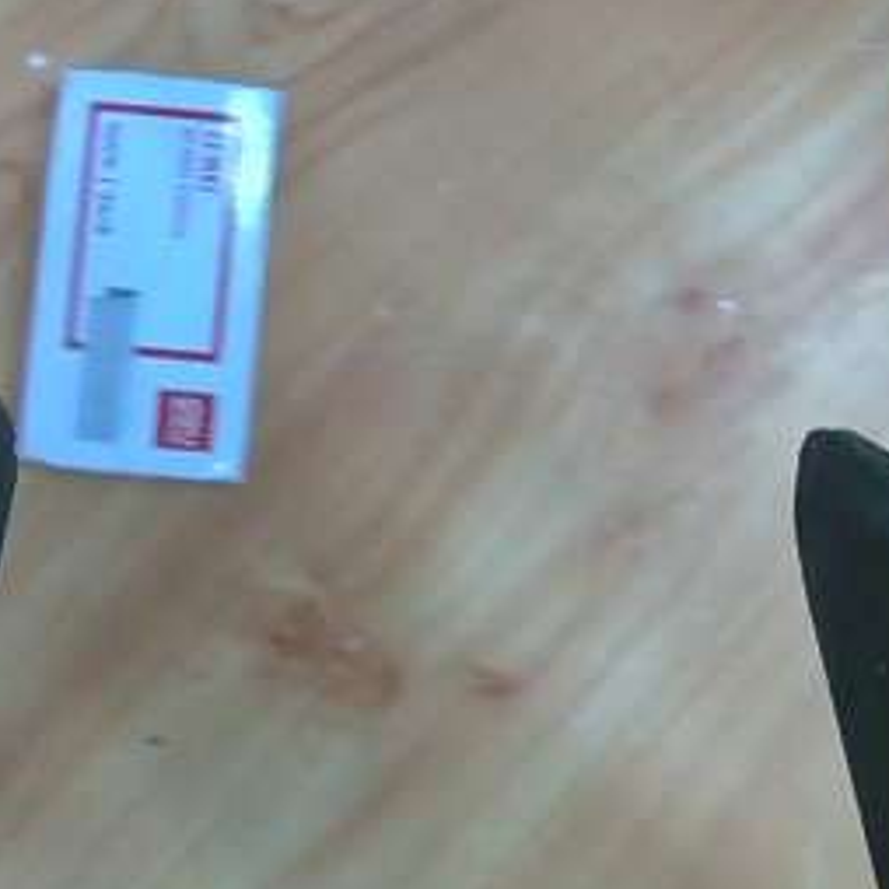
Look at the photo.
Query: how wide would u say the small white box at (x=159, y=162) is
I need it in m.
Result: 0.038 m
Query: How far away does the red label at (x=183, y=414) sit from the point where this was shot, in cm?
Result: 23.3 cm
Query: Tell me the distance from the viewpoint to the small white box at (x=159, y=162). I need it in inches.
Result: 9.3 in
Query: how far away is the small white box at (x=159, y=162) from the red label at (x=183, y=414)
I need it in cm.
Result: 4.3 cm
